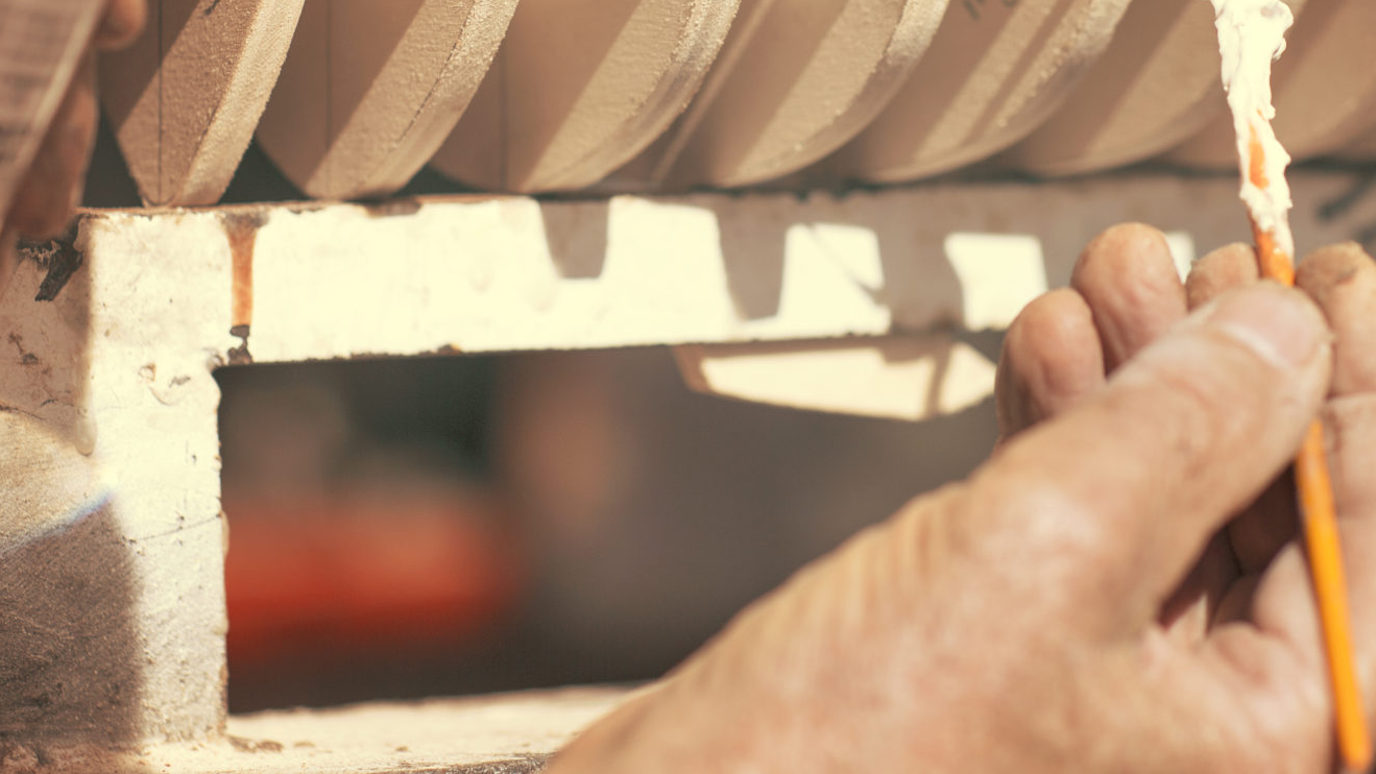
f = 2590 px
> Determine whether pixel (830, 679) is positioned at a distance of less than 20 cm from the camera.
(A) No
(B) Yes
(A) No
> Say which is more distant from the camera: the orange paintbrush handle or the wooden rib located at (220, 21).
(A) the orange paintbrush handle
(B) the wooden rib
(B) the wooden rib
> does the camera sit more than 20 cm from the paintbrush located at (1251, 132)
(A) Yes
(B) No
(A) Yes
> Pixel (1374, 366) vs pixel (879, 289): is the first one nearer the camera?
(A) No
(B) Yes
(B) Yes
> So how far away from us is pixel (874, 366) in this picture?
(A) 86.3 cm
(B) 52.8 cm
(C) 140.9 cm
(B) 52.8 cm
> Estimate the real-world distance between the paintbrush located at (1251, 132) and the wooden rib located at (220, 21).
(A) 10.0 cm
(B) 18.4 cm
(B) 18.4 cm
